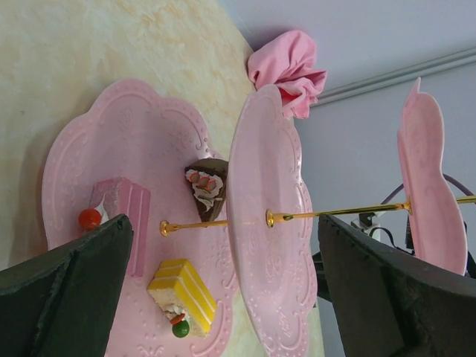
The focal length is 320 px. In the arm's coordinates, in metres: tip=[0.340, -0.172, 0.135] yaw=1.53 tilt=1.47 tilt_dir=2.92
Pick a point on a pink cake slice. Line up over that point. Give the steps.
Pink cake slice: pixel (127, 196)
Spot straight below the gripper: (61, 254)
Offset right in the picture ≈ 0.020 m
Offset up in the picture ≈ 0.042 m
Picture right, in the arm's axes = (cos(yaw), sin(yaw)) = (cos(1.53), sin(1.53)) = (0.041, 0.999)
Picture up, in the arm's axes = (-sin(yaw), cos(yaw)) = (-0.999, 0.041)
Move = offset right × picture right + offset up × picture up = 0.020 × (0.041, 0.999) + 0.042 × (-0.999, 0.041) = (-0.041, 0.022) m
New position = tip + move = (0.340, -0.172) + (-0.041, 0.022) = (0.299, -0.150) m
Distance to move = √((-0.041)² + 0.022²) = 0.047 m
Lined up before the move (within 0.02 m)? 0.047 ≥ 0.02, so no
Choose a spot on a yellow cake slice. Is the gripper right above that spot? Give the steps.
Yellow cake slice: pixel (178, 290)
Spot straight below the gripper: (61, 254)
Offset right in the picture ≈ 0.089 m
Offset up in the picture ≈ -0.010 m
Picture right, in the arm's axes = (cos(yaw), sin(yaw)) = (cos(1.53), sin(1.53)) = (0.041, 0.999)
Picture up, in the arm's axes = (-sin(yaw), cos(yaw)) = (-0.999, 0.041)
Move = offset right × picture right + offset up × picture up = 0.089 × (0.041, 0.999) + (-0.010) × (-0.999, 0.041) = (0.014, 0.089) m
New position = tip + move = (0.340, -0.172) + (0.014, 0.089) = (0.354, -0.083) m
Distance to move = √(0.014² + 0.089²) = 0.090 m
Lined up (within 0.02 m)? 0.090 ≥ 0.02, so no
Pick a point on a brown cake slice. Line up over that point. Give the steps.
Brown cake slice: pixel (206, 171)
Spot straight below the gripper: (61, 254)
Offset right in the picture ≈ 0.123 m
Offset up in the picture ≈ 0.114 m
Picture right, in the arm's axes = (cos(yaw), sin(yaw)) = (cos(1.53), sin(1.53)) = (0.041, 0.999)
Picture up, in the arm's axes = (-sin(yaw), cos(yaw)) = (-0.999, 0.041)
Move = offset right × picture right + offset up × picture up = 0.123 × (0.041, 0.999) + 0.114 × (-0.999, 0.041) = (-0.109, 0.128) m
New position = tip + move = (0.340, -0.172) + (-0.109, 0.128) = (0.231, -0.044) m
Distance to move = √((-0.109)² + 0.128²) = 0.168 m
Lined up before the move (within 0.02 m)? 0.168 ≥ 0.02, so no
